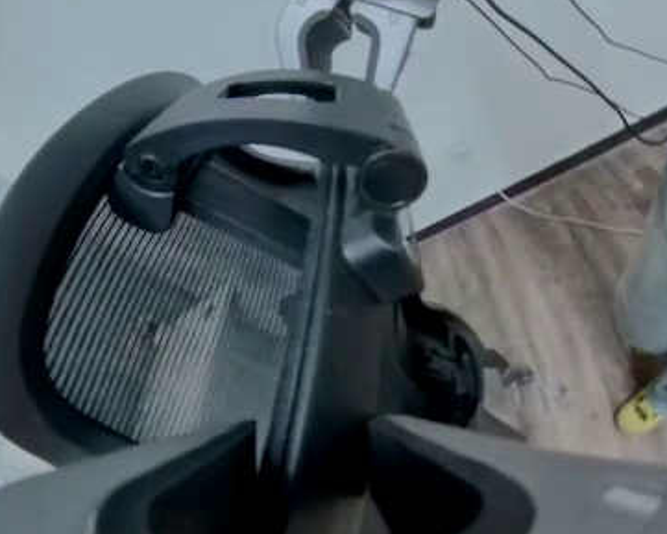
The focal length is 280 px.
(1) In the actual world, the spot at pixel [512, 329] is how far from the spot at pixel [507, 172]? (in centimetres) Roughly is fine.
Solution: I'd say 63 centimetres.
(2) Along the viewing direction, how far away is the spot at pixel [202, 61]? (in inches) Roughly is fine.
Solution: Roughly 30 inches.
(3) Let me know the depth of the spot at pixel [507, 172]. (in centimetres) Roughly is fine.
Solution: Around 106 centimetres.
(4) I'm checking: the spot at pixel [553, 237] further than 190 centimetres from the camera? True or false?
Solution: false
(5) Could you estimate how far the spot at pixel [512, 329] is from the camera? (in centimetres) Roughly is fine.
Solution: Its depth is about 89 centimetres.
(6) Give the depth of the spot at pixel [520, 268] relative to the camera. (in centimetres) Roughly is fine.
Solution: Looks like 98 centimetres.
